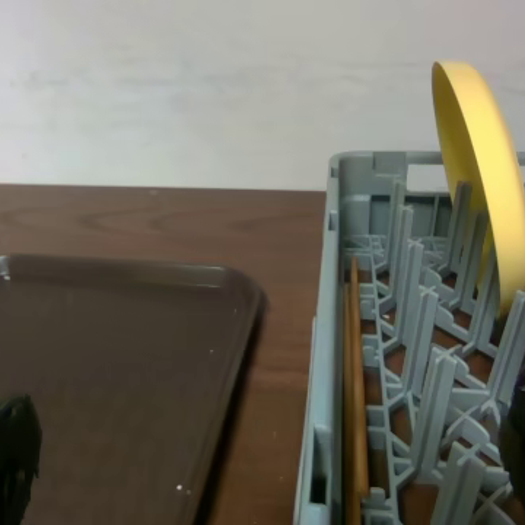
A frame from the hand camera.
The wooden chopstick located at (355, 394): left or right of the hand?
Right.
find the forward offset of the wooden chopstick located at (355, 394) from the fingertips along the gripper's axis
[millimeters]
158 mm from the fingertips.
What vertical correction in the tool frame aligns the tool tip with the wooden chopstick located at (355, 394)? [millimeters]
Move the gripper 124 mm down.
